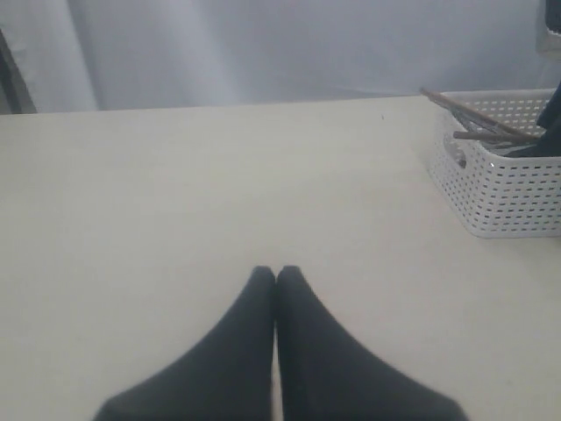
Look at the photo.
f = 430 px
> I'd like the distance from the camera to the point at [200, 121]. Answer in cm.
62.6cm, roughly.
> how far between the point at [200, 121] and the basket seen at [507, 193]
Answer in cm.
Around 41.3cm.
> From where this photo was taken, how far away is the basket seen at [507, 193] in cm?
Roughly 37.2cm from the viewpoint.
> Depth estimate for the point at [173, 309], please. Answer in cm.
Approximately 34.1cm.
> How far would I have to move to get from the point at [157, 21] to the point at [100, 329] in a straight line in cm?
My estimate is 46.0cm.
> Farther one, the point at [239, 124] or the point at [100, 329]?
The more distant is the point at [239, 124].
